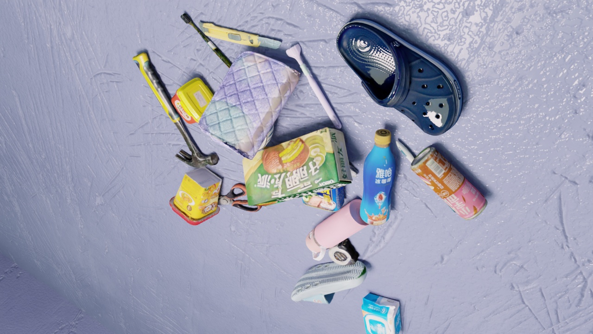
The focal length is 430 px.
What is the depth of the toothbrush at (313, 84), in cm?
83.8
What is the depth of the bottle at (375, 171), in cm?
86.1
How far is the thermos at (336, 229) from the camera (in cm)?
100.5
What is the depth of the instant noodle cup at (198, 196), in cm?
116.3
